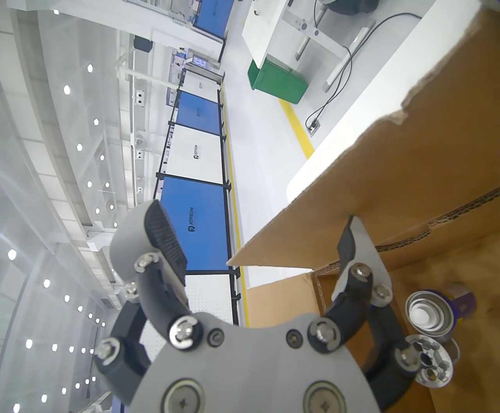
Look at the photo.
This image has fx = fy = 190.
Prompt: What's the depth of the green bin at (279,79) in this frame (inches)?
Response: 59.6 in.

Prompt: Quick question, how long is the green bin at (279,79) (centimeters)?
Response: 55.2 cm.

